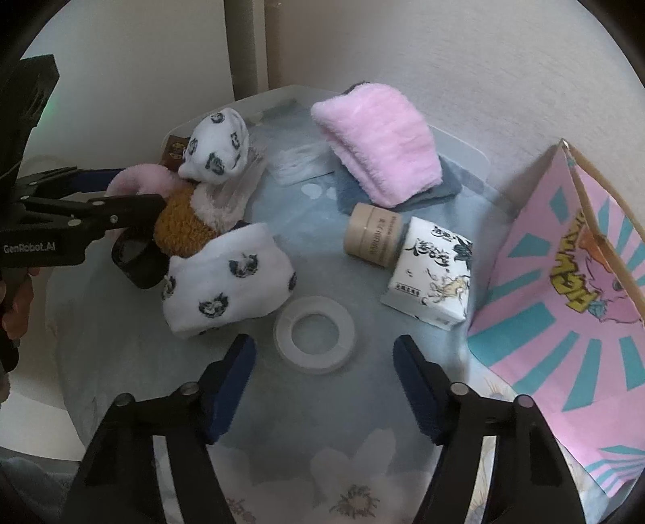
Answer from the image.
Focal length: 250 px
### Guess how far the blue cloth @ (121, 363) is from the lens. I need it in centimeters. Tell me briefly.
The estimated depth of the blue cloth @ (121, 363) from the camera is 14.6 centimeters.

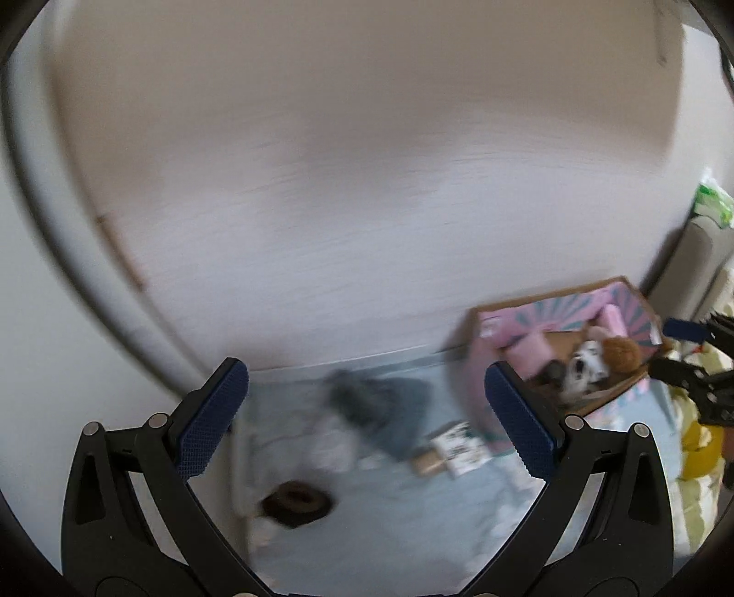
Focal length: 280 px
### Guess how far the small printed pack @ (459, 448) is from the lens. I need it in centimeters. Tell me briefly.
The estimated depth of the small printed pack @ (459, 448) from the camera is 29.5 centimeters.

